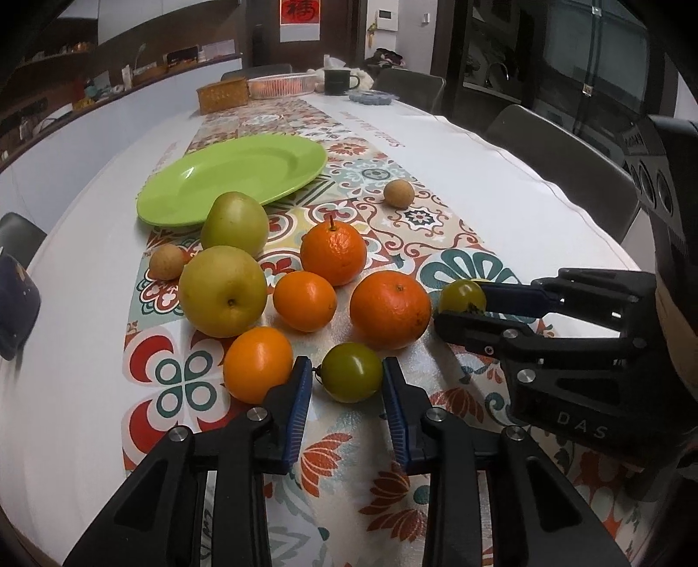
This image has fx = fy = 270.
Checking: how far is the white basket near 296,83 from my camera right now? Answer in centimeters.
The white basket near 296,83 sits about 65.7 cm away.
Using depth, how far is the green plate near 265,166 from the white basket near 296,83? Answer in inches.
Estimated: 26.1 in.
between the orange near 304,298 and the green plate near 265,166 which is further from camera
Probably the green plate.
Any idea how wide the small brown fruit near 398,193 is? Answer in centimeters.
I'd estimate 2.7 cm.
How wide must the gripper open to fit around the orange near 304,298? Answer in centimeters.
It measures about 3.4 cm.
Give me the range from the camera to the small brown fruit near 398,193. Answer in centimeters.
Maybe 21.8 cm.
